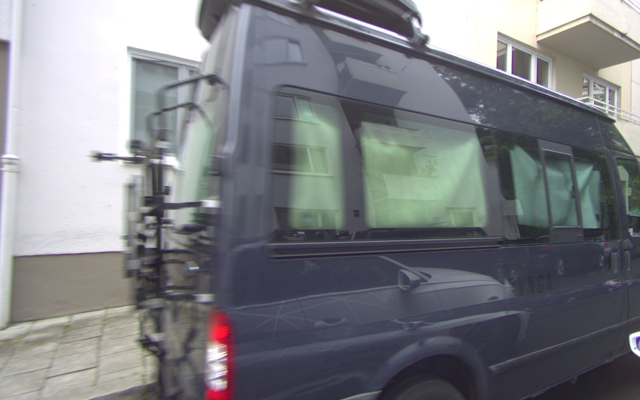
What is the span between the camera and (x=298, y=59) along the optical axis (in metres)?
1.36

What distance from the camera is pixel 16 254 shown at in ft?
12.8

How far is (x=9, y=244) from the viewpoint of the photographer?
151 inches

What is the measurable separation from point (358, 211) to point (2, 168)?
4.41 meters

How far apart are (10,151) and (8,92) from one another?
2.08ft

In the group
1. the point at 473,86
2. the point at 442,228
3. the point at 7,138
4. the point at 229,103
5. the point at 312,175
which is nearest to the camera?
the point at 229,103

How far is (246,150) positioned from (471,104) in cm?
129

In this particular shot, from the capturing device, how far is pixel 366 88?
5.00 ft

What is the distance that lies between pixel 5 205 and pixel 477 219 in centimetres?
481

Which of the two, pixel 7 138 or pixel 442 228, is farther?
pixel 7 138

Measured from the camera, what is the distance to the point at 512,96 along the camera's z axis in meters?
2.15

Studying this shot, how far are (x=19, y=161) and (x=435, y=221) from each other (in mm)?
4735

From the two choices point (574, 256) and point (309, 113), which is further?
point (574, 256)

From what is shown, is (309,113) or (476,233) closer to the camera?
(309,113)

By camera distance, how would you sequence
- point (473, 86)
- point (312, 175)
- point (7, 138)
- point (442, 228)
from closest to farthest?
1. point (312, 175)
2. point (442, 228)
3. point (473, 86)
4. point (7, 138)

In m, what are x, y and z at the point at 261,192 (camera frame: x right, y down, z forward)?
(-0.20, -0.02, 1.16)

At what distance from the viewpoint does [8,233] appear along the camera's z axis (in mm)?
3825

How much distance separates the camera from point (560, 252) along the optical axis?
2.10m

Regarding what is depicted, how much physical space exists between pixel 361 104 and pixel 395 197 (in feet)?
1.46

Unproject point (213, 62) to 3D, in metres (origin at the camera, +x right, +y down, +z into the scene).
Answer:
(-0.44, -0.54, 1.39)

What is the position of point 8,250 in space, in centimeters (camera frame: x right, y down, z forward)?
(-356, 55, 384)

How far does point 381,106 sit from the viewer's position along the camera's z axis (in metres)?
1.52

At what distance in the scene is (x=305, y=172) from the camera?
1342 mm
